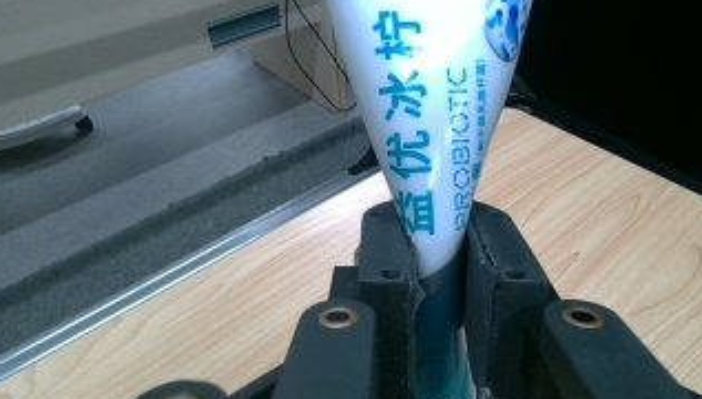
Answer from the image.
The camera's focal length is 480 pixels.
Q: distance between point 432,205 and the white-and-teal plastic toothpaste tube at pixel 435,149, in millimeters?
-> 10 mm
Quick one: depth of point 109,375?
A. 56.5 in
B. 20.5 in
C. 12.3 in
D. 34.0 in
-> C
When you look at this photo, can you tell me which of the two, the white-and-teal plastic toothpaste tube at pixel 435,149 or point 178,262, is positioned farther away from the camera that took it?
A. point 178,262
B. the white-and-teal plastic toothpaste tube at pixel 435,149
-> A
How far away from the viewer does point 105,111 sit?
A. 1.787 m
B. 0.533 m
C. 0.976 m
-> A
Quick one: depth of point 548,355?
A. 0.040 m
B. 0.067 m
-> B
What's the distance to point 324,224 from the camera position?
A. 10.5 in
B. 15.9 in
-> B
